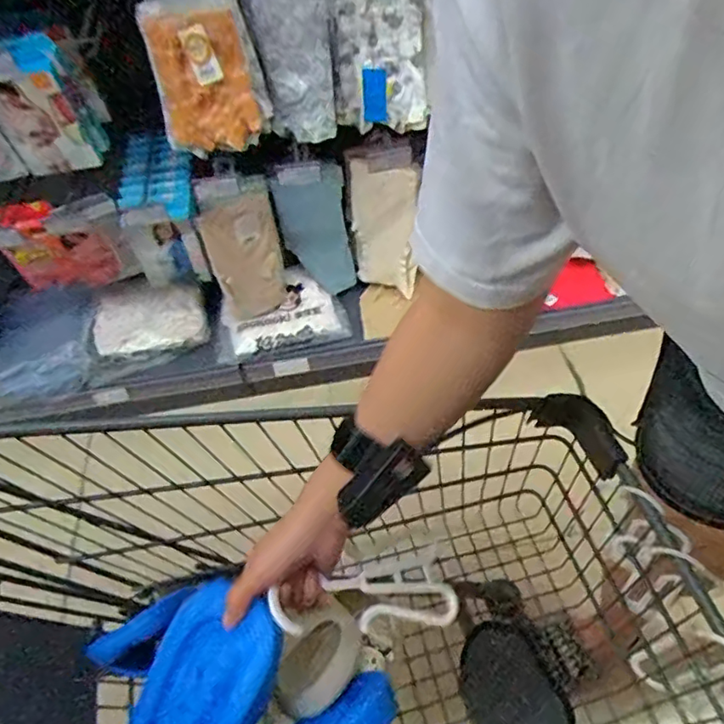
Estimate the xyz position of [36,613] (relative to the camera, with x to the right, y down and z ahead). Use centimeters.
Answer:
(-32.5, 25.1, 57.5)

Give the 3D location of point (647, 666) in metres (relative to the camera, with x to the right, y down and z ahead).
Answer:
(0.283, 0.302, 0.571)

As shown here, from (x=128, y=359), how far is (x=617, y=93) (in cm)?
127.9

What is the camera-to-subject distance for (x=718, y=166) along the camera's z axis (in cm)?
20.9

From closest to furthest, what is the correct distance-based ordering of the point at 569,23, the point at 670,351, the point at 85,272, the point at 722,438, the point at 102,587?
the point at 569,23 < the point at 722,438 < the point at 670,351 < the point at 102,587 < the point at 85,272

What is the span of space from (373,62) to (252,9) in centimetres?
21.4

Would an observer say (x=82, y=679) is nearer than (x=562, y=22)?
No

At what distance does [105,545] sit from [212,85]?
73.4 cm

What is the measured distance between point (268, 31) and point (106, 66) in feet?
1.214

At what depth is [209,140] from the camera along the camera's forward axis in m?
1.040

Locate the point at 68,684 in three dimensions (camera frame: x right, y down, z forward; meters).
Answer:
(-0.293, 0.322, 0.575)

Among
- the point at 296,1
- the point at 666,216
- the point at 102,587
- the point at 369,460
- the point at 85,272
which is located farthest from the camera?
the point at 85,272

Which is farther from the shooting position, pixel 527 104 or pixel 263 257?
pixel 263 257

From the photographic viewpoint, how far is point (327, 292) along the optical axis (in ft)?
4.568

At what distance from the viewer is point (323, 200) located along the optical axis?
4.152 ft

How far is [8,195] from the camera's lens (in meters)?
1.027

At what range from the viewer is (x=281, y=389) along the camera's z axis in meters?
1.414

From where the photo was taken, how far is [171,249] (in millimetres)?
1157

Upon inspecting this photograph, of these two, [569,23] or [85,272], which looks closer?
[569,23]

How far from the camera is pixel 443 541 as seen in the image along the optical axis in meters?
0.750

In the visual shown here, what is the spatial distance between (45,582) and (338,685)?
324 mm

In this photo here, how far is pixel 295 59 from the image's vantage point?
37.58 inches

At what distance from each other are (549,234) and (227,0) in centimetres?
84.2
